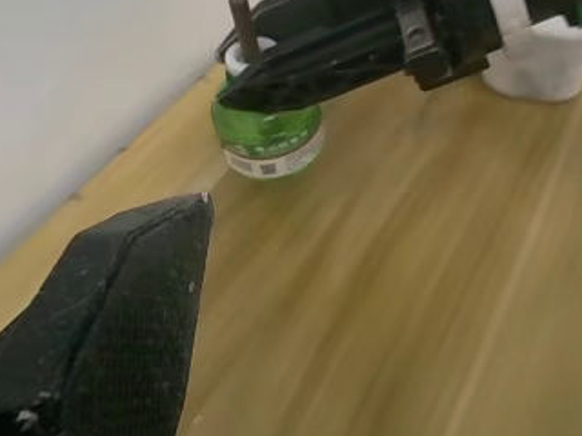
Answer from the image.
The segment joining the point at (379,395) and the bottle at (266,129) has a length of 4.9in.
The camera sees the bottle at (266,129) at a depth of 12.6in.
The point at (388,349) lies at a distance from the point at (464,151) of about 4.7in.
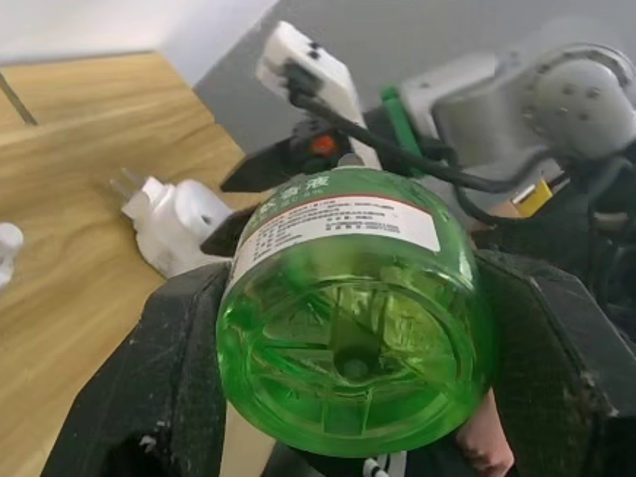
The segment joining the point at (50,167) and the green bottle at (347,314) has a length of 13.2in.
The camera sees the green bottle at (347,314) at a depth of 3.4in.
The point at (67,372) lies at a distance from the point at (216,312) of about 9.7in.
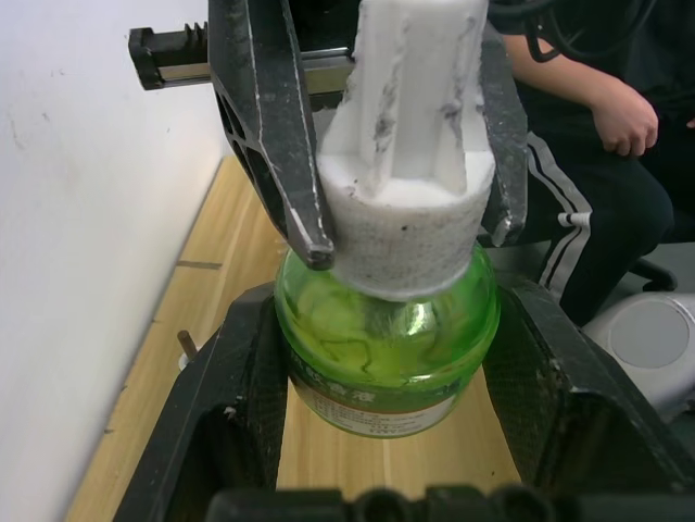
The segment joining the point at (254,240) and the person at (609,121) has a length of 26.0in.
The camera sees the point at (42,96) at a depth of 11.4in.
The point at (375,401) lies at a distance from the point at (310,145) of about 1.7in.
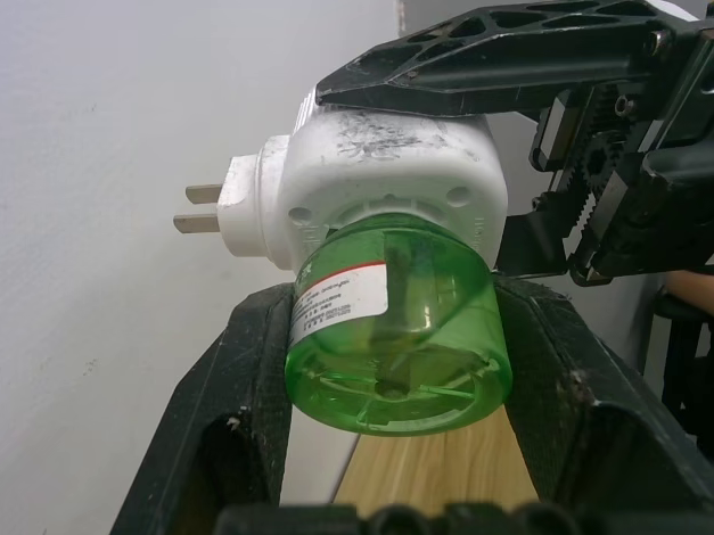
The segment joining the point at (312,113) and the translucent green liquid bottle at (394,330) has a length of 2.0in.
The camera sees the translucent green liquid bottle at (394,330) at a depth of 2.8in.
The point at (666,60) lies at a distance from the point at (632,232) of about 1.4in.
